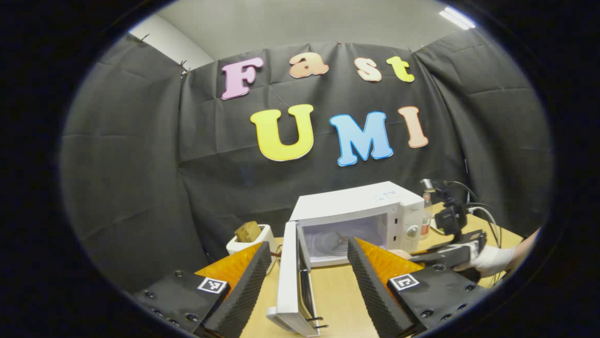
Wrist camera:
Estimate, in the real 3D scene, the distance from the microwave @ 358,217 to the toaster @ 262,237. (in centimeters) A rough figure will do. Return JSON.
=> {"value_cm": 36}
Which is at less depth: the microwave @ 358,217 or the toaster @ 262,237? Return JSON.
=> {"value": "microwave"}
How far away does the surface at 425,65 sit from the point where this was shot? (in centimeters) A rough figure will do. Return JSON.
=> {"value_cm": 86}
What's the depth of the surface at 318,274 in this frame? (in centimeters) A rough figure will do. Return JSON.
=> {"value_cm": 50}
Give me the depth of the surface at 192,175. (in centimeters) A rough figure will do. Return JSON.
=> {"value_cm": 80}
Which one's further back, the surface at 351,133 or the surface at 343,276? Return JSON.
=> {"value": "surface at 351,133"}
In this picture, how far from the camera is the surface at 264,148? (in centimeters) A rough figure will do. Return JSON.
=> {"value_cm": 87}
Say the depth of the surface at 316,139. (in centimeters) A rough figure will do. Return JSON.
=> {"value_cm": 90}
